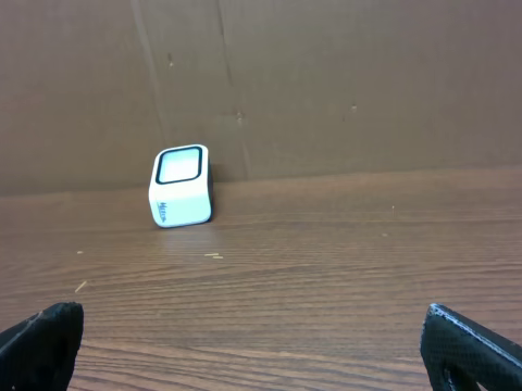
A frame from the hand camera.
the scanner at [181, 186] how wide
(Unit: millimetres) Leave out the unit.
92
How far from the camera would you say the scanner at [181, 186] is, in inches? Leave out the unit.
20.6
